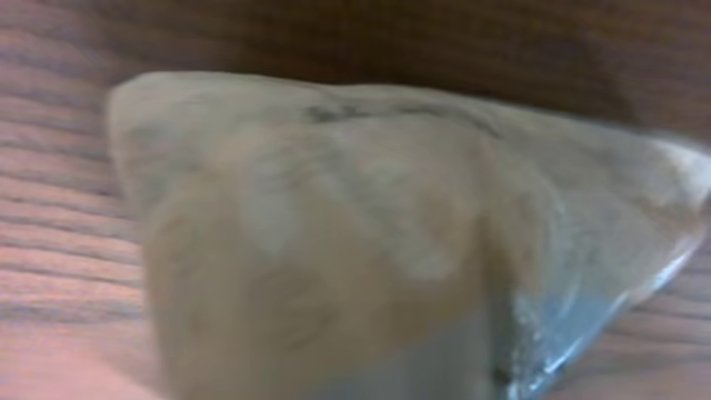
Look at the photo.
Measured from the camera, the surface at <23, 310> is 4 inches away.
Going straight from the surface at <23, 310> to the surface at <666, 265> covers 7 inches.
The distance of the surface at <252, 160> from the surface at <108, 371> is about 4 inches.
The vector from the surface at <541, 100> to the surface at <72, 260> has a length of 5 inches.
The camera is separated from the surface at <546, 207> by 3 inches.
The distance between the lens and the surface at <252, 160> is 3 inches.
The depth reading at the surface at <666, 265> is 4 inches.
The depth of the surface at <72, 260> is 4 inches.
